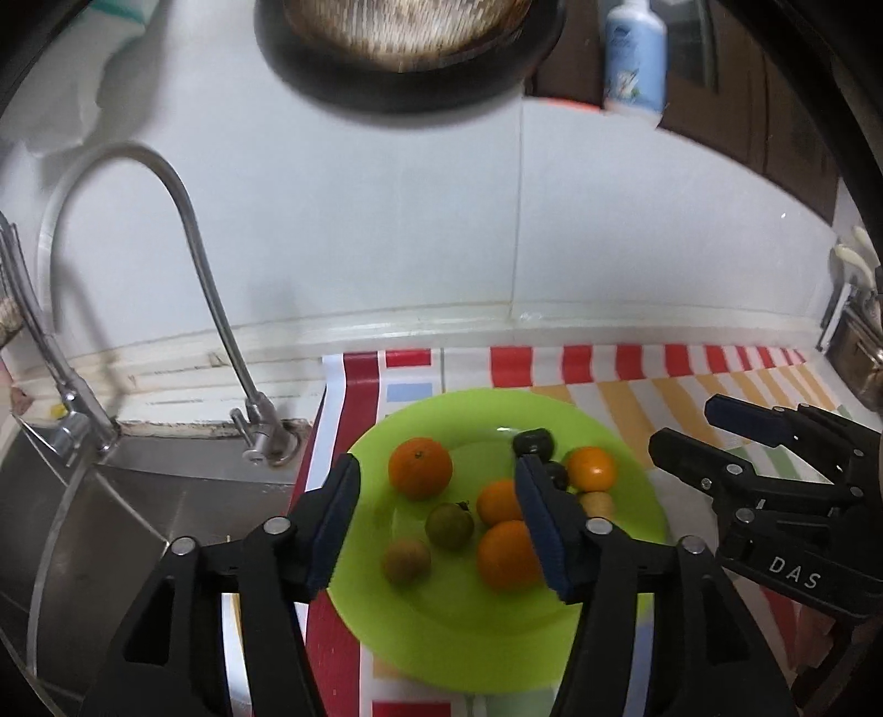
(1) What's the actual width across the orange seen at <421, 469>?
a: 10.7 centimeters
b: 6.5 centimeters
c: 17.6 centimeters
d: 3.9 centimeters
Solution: d
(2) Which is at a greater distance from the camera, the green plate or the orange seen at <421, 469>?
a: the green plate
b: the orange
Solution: b
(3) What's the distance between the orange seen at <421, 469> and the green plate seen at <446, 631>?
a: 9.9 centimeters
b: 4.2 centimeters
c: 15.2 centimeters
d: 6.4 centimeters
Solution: a
